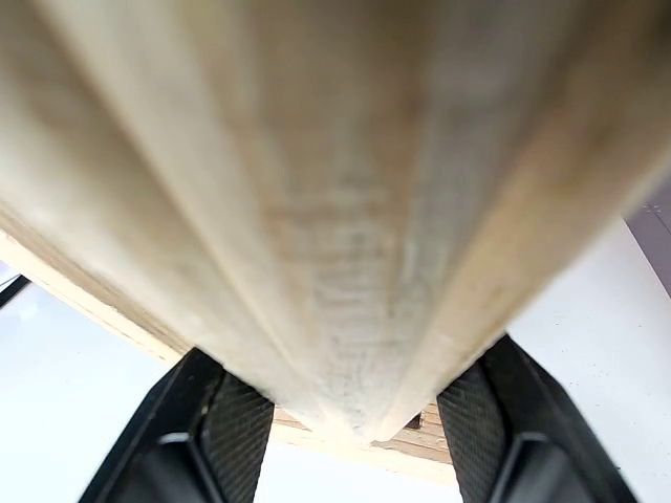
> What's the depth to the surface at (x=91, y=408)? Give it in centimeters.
31.0cm
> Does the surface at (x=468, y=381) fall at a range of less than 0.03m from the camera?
nope
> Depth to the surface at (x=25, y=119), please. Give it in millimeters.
35mm
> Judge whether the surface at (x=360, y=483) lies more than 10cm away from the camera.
yep
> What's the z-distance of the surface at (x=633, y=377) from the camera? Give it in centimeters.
22.8cm
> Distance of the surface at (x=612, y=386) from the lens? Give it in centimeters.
22.7cm
